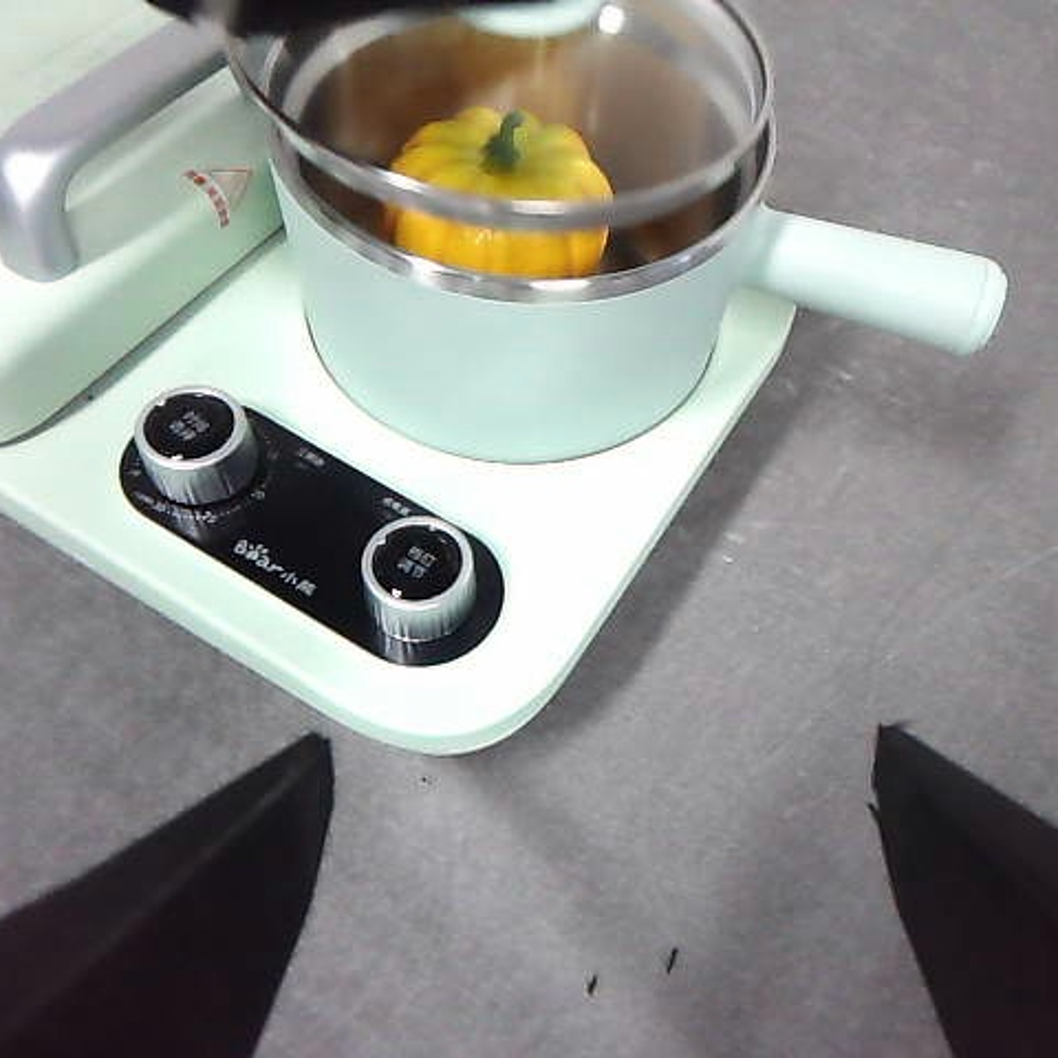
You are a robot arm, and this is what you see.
Please determine how far apart the pumpkin at (x=510, y=155) and the lid at (x=560, y=60) are.
1. 4.4 cm
2. 2.4 cm
3. 1.4 cm
4. 0.8 cm
1. 4.4 cm

Could you tell me how long the handle at (x=922, y=292) is in the real world?
1. 7.7 cm
2. 4.8 cm
1. 7.7 cm

